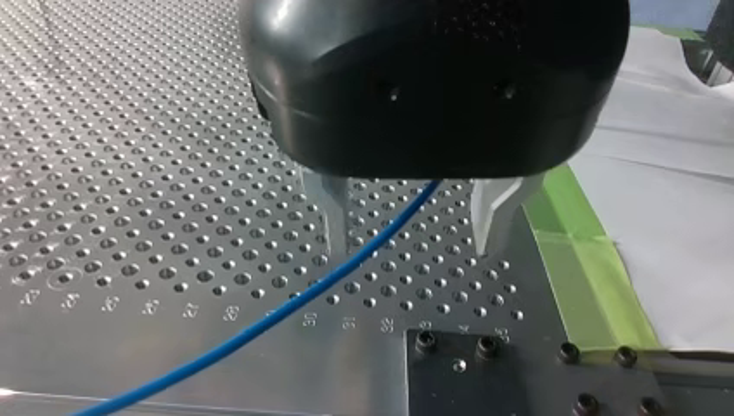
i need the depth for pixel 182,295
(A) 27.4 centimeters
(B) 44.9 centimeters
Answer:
A
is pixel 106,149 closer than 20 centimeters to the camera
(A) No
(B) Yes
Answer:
A
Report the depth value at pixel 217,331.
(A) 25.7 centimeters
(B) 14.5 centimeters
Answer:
A
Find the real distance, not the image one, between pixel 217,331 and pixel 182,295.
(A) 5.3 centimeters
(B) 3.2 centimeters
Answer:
B
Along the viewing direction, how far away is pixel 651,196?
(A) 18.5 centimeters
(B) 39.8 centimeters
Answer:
B
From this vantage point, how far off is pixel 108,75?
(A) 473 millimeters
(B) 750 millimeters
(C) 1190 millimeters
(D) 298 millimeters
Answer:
A
